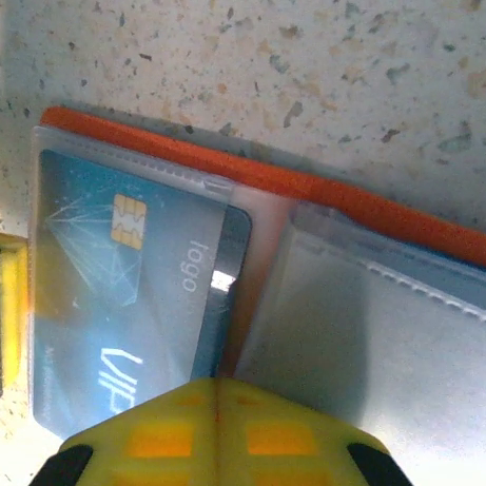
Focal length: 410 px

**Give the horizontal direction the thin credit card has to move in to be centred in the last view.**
Right.

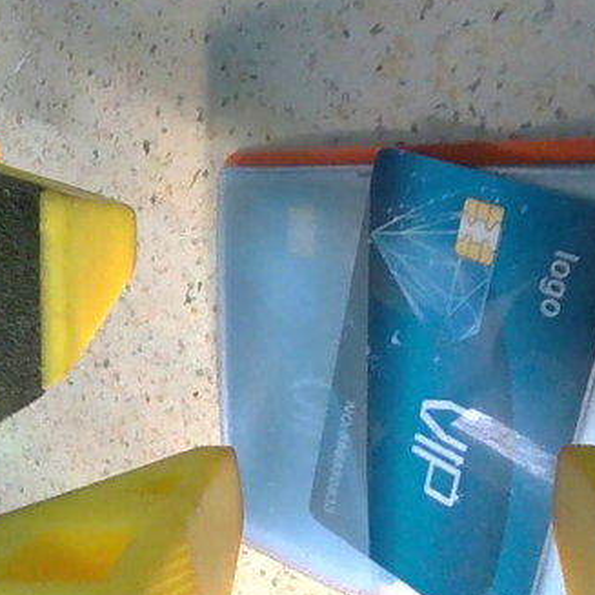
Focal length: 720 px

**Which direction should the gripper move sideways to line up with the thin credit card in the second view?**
Right.

